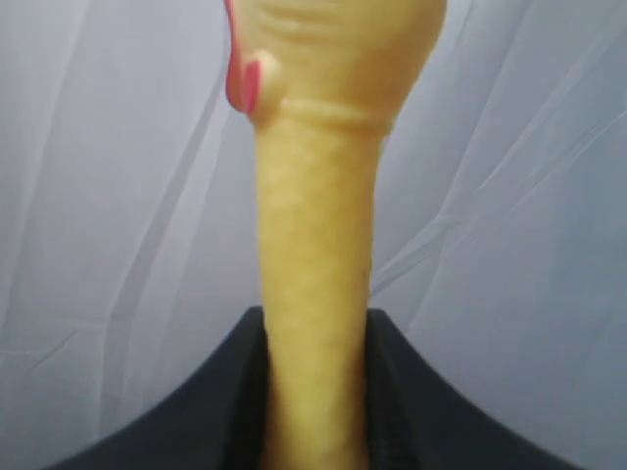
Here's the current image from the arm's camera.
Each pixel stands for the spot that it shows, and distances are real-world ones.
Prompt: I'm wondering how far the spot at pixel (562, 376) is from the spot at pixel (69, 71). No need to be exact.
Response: Estimated: 641 millimeters.

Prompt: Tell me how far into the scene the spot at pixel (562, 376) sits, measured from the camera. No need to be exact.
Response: About 609 millimeters from the camera.

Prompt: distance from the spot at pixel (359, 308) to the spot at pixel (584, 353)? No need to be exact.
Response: My estimate is 626 millimeters.

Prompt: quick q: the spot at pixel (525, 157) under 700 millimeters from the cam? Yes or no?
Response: yes

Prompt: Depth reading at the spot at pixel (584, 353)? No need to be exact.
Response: Roughly 606 millimeters.

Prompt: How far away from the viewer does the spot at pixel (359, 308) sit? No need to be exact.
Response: Looks like 97 millimeters.

